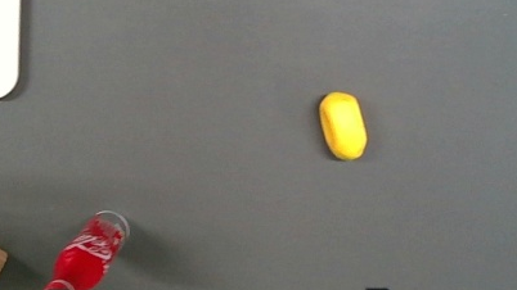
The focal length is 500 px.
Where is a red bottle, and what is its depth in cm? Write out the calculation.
Position in the image: (81, 263)
Opposite edges: (69, 245), (107, 268)
Span in pixels = sqrt((107 - 69)^2 + (268 - 245)^2) = 44 px
Real span ≈ 4.6 cm
Distance from the camera = focal length * real span / span in pixels = 500 * 4.6 / 44 = 52.3 cm
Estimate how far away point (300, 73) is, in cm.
60.0
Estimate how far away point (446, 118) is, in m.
0.611
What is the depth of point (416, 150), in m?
0.617
